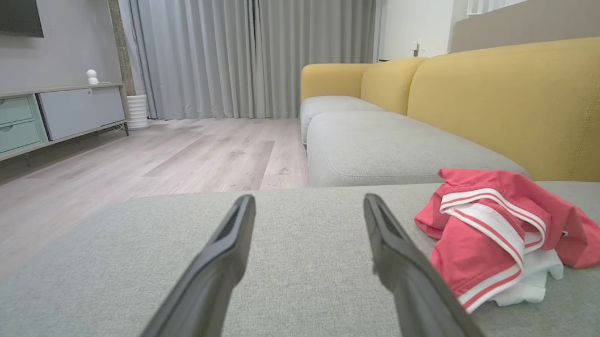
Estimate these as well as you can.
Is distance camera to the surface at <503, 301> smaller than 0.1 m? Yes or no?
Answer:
No
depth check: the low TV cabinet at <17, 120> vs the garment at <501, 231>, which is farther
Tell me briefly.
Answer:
The low TV cabinet, I'd say.
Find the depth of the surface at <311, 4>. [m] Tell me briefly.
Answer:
Roughly 3.41 m from the viewpoint.
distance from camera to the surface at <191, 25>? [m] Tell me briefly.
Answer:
Approximately 3.47 m.
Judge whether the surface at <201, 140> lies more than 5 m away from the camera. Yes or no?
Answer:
No
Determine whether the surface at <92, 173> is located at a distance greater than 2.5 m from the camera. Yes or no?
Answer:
No
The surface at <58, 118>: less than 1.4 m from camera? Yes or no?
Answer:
No
